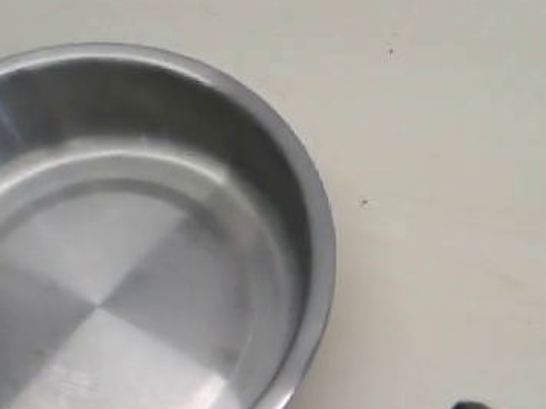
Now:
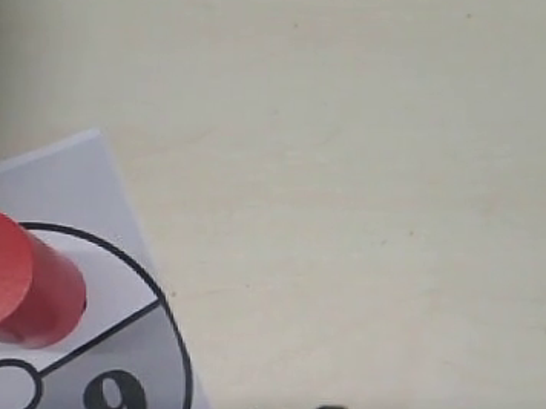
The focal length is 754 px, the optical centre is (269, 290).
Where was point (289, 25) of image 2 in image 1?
out of view
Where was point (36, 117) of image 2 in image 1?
[355, 406]
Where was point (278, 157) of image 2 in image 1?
out of view
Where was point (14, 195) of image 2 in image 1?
out of view
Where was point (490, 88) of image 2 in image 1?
out of view
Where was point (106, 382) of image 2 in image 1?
out of view
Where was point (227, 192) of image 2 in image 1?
out of view
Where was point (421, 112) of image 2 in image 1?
out of view
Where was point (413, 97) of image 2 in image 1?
out of view
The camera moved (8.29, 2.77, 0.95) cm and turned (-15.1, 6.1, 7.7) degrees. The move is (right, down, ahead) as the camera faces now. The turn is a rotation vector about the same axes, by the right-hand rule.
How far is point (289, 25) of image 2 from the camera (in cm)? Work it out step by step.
In image 1: out of view, so can't triangulate
Depth by eye ≈ 26.7 cm
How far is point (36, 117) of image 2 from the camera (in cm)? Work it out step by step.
In image 1: (355, 406)
Lens distortion: small
Without the rotation = (355, 406) rotated by (15.1, -6.1, -7.7) degrees = (275, 199)
Disparity in x = 275 - 36 = 239 px
Pixels from centre = 275 - 269 = 6 px
Depth = (focal length · move right - pixels from centre · move ahead) / disparity = (754 · 8.29 - 6 · 0.95) / 239 = (6250.66 - 5.7) / 239 = 6244.96 / 239 = 26.1 cm
